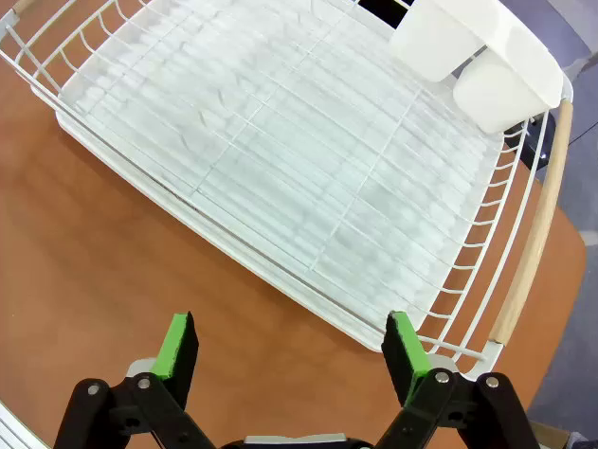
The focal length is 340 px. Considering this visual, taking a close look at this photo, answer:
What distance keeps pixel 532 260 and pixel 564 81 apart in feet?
0.64

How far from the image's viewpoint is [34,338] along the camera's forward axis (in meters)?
0.25

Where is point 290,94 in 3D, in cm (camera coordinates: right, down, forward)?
(-0.9, -12.9, 32.5)

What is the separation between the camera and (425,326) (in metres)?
0.32

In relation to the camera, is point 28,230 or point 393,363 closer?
point 393,363

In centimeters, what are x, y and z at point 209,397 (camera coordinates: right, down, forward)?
(-8.0, 15.4, 27.3)

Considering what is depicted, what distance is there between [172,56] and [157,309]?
251 millimetres

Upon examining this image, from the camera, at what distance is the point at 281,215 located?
1.001 feet

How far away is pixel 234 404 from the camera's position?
0.905 ft

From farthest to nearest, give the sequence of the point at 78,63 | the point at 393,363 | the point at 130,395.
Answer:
the point at 78,63, the point at 393,363, the point at 130,395

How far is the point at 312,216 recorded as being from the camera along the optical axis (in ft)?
1.02

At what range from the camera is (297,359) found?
0.29 metres

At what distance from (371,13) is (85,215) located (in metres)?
0.39

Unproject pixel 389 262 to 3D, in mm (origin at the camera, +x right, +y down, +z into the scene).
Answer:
(85, 36, 317)

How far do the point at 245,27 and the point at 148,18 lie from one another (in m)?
0.11

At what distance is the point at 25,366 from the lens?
24.1 cm

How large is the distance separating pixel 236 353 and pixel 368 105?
0.27 m

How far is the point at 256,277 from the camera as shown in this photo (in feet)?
0.97

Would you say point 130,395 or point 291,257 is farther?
point 291,257

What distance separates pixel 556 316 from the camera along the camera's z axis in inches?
13.88

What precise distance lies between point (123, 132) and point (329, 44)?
0.23 meters

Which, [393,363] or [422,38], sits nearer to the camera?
[393,363]

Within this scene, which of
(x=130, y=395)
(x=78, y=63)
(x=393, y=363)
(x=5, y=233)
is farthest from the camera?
(x=78, y=63)
